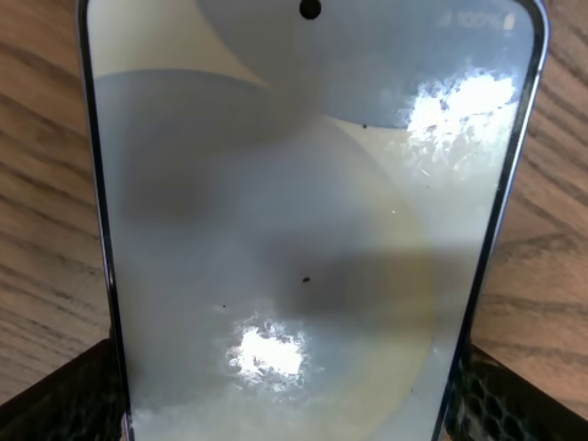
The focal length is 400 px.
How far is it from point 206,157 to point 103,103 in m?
0.020

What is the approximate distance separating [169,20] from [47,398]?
6.6 cm

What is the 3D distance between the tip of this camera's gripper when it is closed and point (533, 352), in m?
0.059

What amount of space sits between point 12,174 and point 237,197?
0.159ft

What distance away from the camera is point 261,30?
6.5 centimetres

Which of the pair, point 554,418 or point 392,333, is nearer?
point 554,418

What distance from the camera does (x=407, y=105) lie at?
6.8cm

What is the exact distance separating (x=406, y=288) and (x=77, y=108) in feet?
0.241

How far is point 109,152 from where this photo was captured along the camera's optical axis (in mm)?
73

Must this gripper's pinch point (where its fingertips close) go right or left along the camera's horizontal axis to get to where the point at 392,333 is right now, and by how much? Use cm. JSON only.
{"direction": "right", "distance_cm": 2.2}

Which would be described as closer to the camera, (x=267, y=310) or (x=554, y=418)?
(x=554, y=418)

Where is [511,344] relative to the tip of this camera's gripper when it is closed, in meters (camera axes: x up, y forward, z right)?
(0.004, 0.000, 0.053)

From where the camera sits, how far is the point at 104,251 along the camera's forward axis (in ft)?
0.271

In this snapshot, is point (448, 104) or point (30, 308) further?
point (30, 308)

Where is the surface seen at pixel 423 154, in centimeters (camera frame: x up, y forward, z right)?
(1.2, 7.1, 2.3)

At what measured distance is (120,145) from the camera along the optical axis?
0.072m

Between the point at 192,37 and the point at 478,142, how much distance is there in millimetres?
52

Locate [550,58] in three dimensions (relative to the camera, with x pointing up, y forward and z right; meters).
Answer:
(0.030, 0.072, 0.047)

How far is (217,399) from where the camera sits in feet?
0.296

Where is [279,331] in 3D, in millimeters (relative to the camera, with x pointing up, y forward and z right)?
(-23, 83, -3)

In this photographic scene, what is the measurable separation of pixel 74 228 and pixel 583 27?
0.107m

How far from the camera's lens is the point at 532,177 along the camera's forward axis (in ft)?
0.264

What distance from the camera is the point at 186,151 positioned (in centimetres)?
7.1

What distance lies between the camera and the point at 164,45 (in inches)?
2.60
